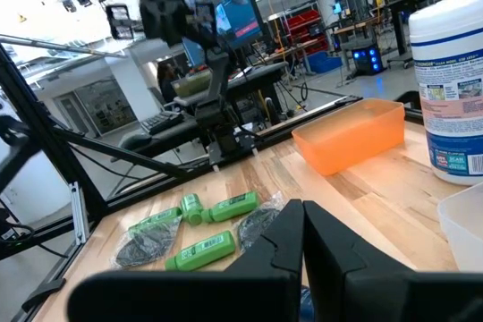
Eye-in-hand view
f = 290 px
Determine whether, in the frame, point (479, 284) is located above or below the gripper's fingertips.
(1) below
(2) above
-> 1
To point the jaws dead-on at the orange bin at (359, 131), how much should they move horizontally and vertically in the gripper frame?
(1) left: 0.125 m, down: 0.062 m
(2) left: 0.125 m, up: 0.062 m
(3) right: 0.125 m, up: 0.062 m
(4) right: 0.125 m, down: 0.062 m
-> 4
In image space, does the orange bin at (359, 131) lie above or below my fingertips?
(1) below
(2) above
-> 2
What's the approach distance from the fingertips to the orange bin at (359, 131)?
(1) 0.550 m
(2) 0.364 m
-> 2
